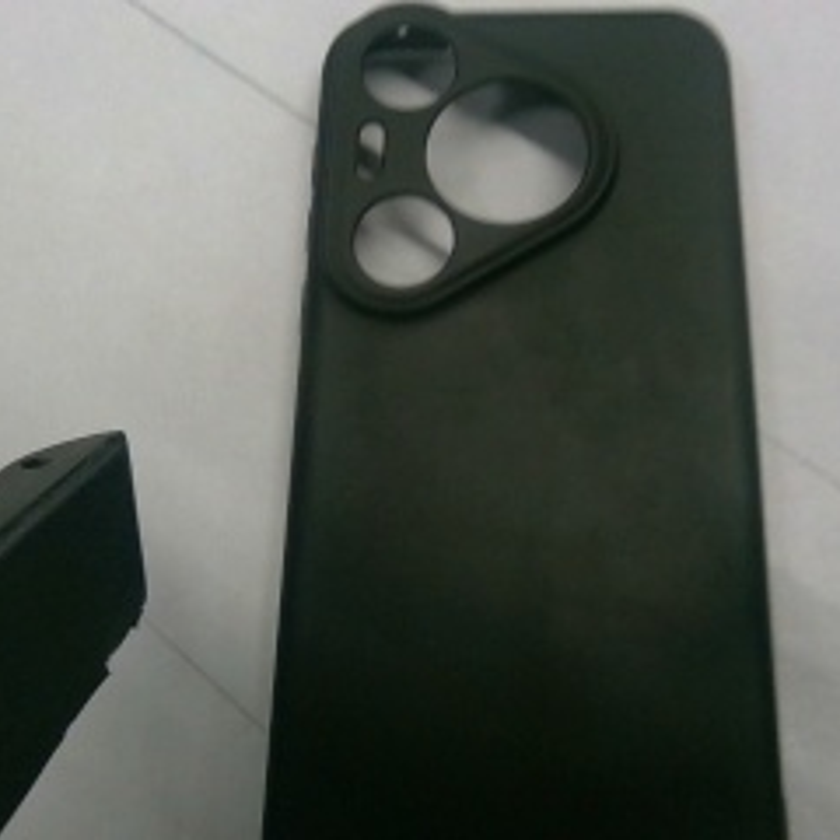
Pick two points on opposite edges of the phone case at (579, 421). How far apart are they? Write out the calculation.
True size ≈ 7.7 cm
Edges: (295, 421), (754, 421)
Size in pixels = 754 - 295 = 459 px
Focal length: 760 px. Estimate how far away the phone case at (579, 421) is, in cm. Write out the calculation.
Depth = focal length * true size / size in pixels = 760 * 7.7 / 459 = 12.7 cm
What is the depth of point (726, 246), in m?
0.134
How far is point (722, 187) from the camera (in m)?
0.138
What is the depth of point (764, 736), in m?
0.115
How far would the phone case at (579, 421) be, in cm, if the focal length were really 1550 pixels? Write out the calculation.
Depth = focal length * true size / size in pixels = 1550 * 7.7 / 459 = 26.0 cm
